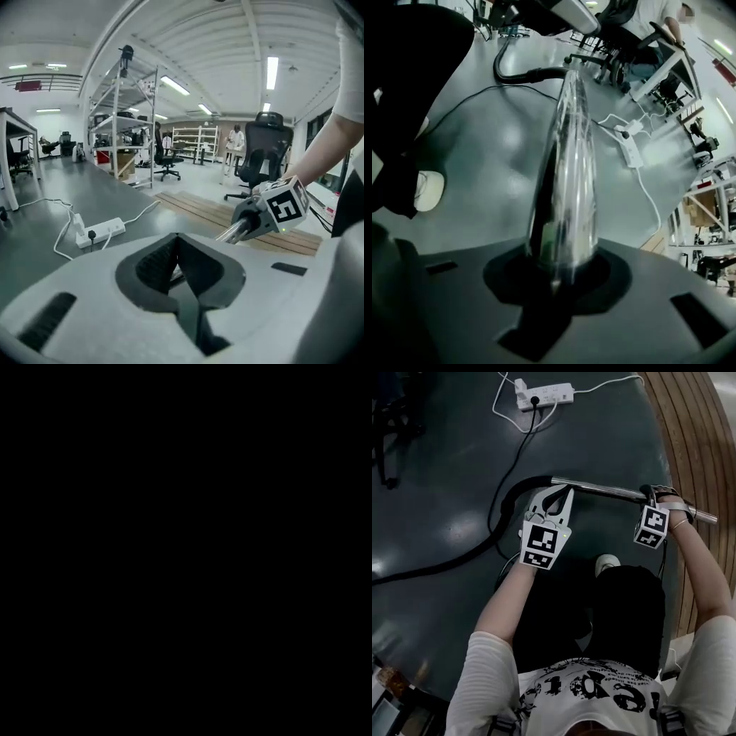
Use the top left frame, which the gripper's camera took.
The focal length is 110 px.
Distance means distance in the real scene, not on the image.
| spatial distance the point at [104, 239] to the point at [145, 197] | 44.1 cm. |
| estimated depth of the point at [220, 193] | 183.4 cm. |
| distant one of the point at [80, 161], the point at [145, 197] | The point at [80, 161]. |
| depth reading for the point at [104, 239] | 35.8 cm. |
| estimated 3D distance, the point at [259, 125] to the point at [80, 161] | 340.1 cm. |
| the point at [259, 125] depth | 89.7 cm. |
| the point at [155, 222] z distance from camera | 54.6 cm. |
